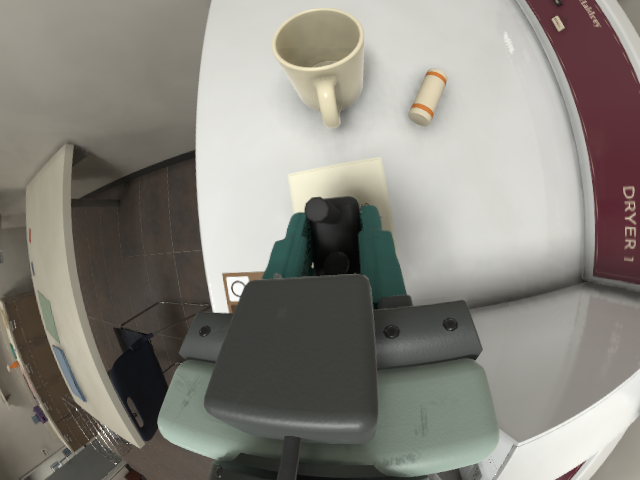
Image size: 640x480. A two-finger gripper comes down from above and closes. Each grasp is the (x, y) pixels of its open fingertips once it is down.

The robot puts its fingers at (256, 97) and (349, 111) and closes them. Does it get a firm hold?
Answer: No

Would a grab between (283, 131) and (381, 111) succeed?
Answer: No

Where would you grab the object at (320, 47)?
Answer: [[277, 71], [371, 56]]

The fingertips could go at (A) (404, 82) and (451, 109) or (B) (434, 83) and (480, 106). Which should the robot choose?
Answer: A

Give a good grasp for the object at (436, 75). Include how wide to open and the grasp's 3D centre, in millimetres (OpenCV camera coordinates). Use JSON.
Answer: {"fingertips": [[408, 89], [445, 108]], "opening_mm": 47, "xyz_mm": [122, -160, 228]}

